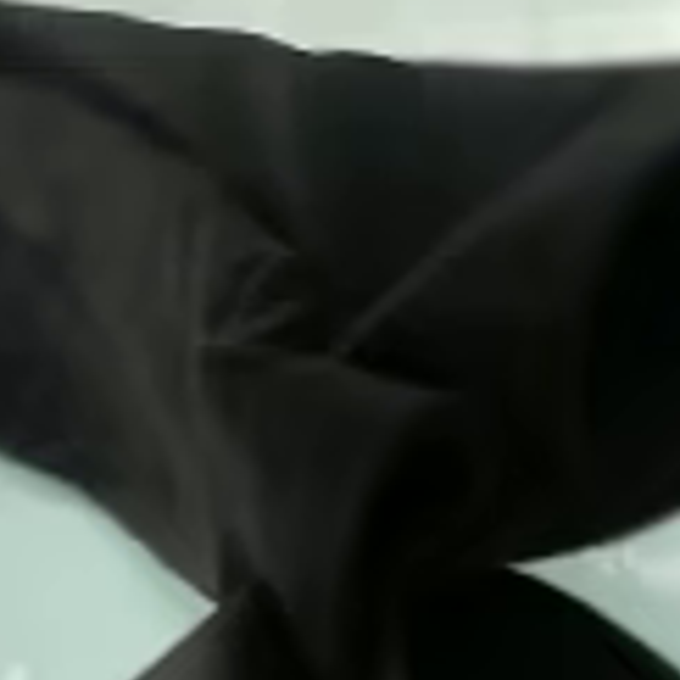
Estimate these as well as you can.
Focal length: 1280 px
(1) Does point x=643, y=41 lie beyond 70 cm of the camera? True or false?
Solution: false
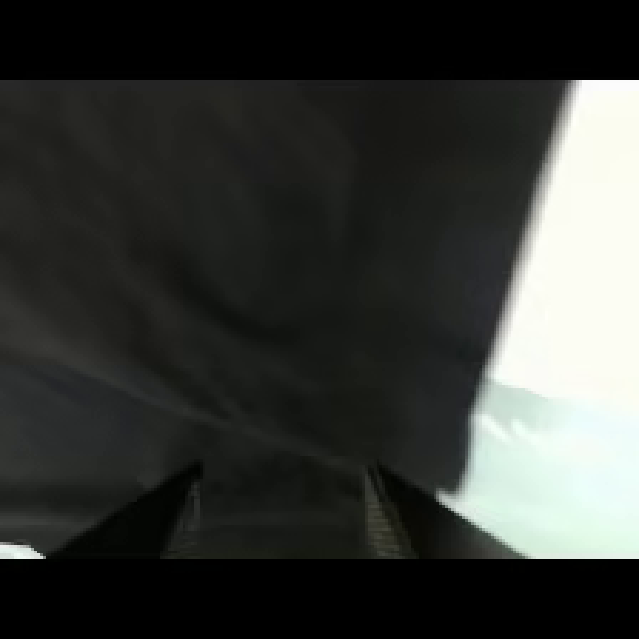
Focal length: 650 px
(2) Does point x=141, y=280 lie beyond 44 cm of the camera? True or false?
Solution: false
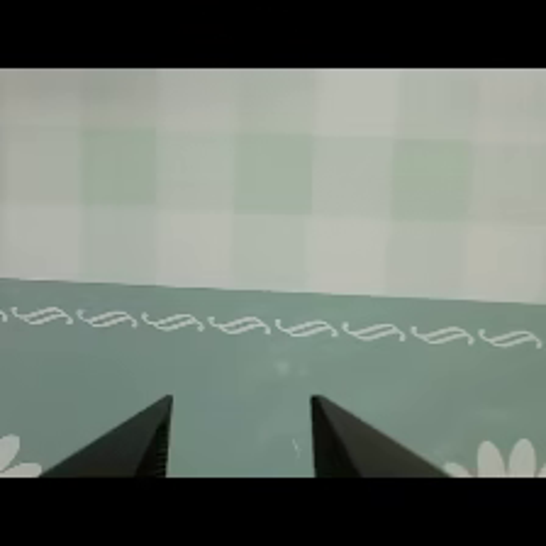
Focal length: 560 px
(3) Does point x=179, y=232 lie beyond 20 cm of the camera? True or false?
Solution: true
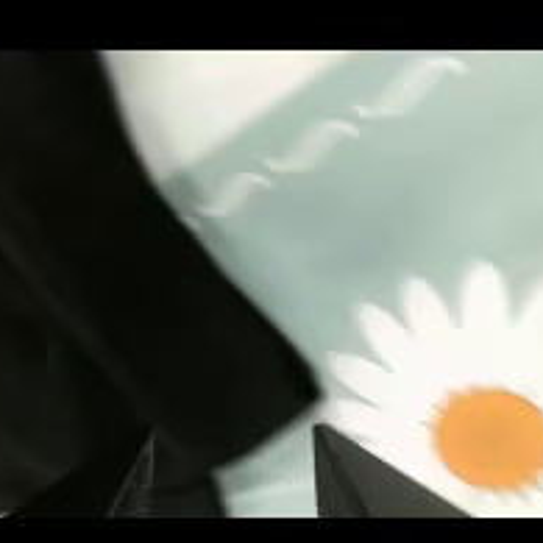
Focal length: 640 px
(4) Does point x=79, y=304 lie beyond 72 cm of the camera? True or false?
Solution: false
